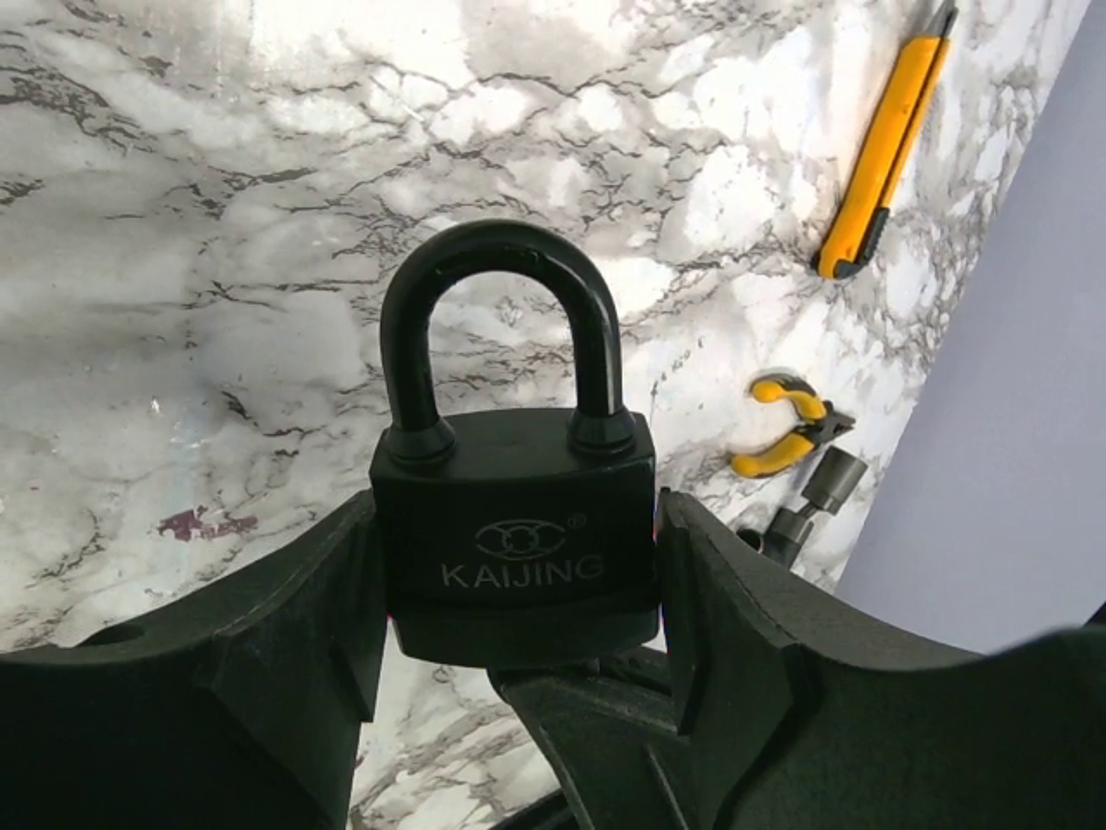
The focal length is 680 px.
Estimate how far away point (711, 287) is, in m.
0.30
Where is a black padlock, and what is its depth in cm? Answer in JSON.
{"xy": [515, 510], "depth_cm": 12.1}
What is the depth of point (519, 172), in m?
0.21
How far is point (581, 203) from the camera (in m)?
0.23
